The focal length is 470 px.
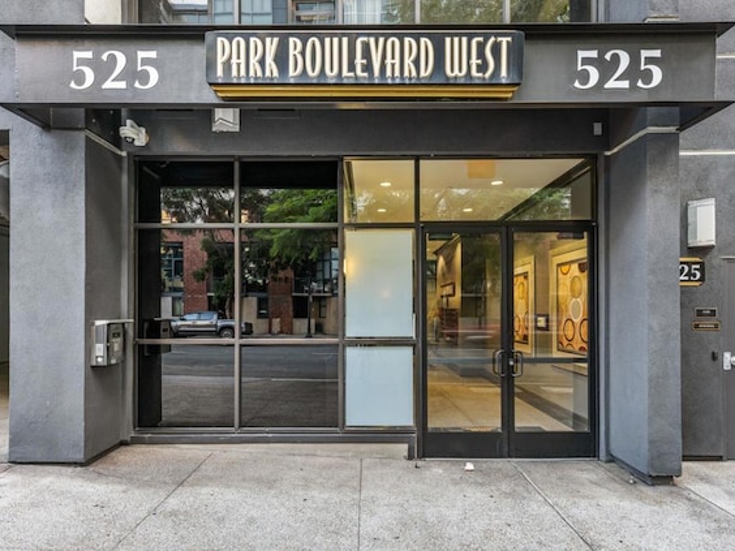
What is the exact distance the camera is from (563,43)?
4.46m

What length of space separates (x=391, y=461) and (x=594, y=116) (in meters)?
4.80

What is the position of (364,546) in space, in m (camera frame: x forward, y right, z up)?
(3.66, -0.03, -2.10)

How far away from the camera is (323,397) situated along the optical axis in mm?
6354

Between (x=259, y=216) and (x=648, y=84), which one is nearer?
(x=648, y=84)

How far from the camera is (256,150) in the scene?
596 centimetres

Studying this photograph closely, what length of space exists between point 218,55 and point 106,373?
3.86 metres

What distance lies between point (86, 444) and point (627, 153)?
6858mm

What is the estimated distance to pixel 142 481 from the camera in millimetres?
4872

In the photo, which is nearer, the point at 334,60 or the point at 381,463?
the point at 334,60

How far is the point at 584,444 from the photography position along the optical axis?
5.73 metres

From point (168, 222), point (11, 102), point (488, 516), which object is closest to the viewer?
point (488, 516)

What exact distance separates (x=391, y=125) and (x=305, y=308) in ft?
8.42

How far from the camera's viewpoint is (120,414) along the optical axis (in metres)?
5.93

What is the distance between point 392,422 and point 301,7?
5437mm

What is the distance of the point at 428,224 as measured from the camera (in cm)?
596

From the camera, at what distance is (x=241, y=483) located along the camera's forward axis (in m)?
4.82

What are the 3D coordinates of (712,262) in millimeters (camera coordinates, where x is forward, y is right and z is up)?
(5567, 4050, 153)

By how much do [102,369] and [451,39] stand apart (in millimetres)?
5208

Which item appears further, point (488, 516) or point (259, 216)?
point (259, 216)

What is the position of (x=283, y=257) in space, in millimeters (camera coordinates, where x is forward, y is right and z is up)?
(6235, -1111, 241)

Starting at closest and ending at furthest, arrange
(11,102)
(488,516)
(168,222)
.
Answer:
(488,516) → (11,102) → (168,222)

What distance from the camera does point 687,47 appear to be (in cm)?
440
